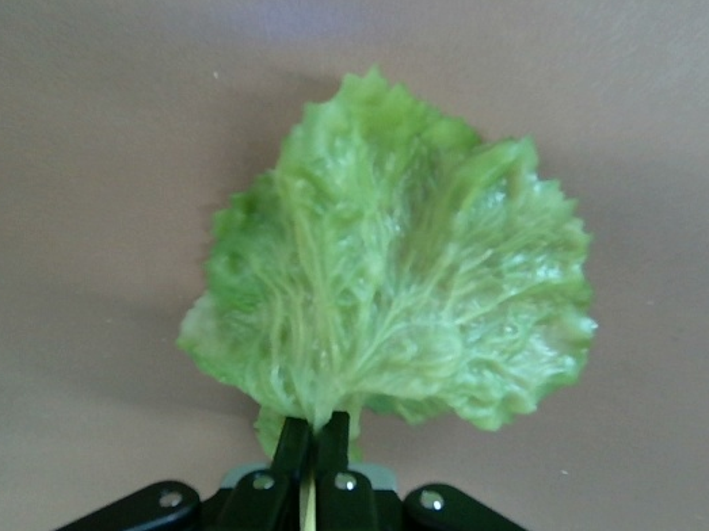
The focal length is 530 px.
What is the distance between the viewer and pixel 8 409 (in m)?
0.18

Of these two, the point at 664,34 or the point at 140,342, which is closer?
the point at 664,34

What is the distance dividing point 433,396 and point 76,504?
0.490 feet

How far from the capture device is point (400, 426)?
18.6 cm

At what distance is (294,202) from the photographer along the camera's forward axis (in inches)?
5.19

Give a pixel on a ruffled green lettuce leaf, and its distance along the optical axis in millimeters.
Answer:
[392,293], 140 millimeters

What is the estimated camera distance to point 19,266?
0.524ft

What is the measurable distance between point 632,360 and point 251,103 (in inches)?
5.79

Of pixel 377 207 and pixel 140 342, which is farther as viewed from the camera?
pixel 140 342

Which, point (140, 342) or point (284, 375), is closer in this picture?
point (284, 375)

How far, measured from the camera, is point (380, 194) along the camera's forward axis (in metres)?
0.14

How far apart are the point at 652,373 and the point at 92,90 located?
0.639 feet

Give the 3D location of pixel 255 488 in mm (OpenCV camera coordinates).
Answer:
(-22, 49, 116)

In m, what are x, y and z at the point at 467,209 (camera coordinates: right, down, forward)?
(0.029, -0.015, 0.135)

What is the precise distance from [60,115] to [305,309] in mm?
86

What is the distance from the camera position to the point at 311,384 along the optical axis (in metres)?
0.14

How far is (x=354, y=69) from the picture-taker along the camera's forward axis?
0.451ft

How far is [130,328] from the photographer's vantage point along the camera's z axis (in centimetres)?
16.9
